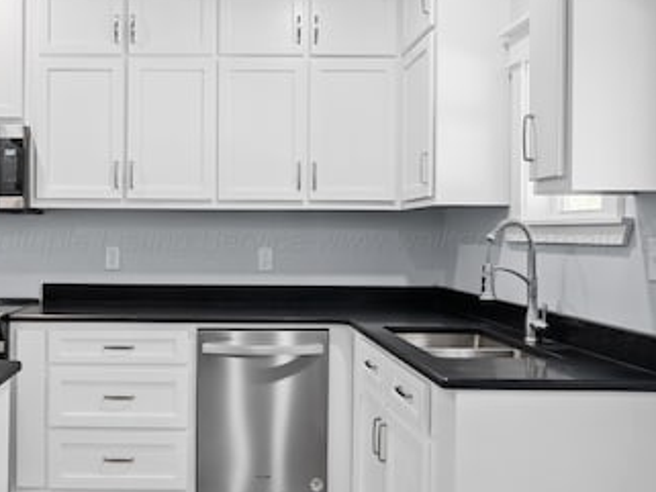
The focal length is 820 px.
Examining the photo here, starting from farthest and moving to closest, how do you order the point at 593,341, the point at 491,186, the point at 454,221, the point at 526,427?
the point at 454,221, the point at 491,186, the point at 593,341, the point at 526,427

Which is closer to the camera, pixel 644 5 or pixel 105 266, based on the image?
pixel 644 5

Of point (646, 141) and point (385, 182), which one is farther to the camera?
point (385, 182)

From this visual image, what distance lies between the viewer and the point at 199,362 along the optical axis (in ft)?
11.5

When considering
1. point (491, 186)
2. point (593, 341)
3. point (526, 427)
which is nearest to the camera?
point (526, 427)

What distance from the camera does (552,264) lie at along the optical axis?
3015mm

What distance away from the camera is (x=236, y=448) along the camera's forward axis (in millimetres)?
3514

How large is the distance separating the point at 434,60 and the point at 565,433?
5.67 feet

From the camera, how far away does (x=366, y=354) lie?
3.27 m

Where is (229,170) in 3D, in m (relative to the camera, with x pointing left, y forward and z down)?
(0.45, 3.75, -0.35)

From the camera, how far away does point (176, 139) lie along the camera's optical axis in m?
3.71

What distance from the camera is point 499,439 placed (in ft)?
6.99

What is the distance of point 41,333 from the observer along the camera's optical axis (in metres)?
3.42

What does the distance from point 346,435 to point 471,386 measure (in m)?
1.55

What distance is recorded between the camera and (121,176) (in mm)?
3675

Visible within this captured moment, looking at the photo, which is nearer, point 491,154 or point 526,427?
point 526,427

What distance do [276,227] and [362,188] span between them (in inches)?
20.6

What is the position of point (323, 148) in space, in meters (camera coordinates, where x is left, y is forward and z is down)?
(0.03, 3.81, -0.45)

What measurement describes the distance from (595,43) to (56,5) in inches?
96.3

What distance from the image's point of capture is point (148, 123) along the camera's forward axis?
12.1 ft

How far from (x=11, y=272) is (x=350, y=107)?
72.7 inches

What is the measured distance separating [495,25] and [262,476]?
209 centimetres

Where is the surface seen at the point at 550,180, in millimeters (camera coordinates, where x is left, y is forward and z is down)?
(-588, 2327, -176)
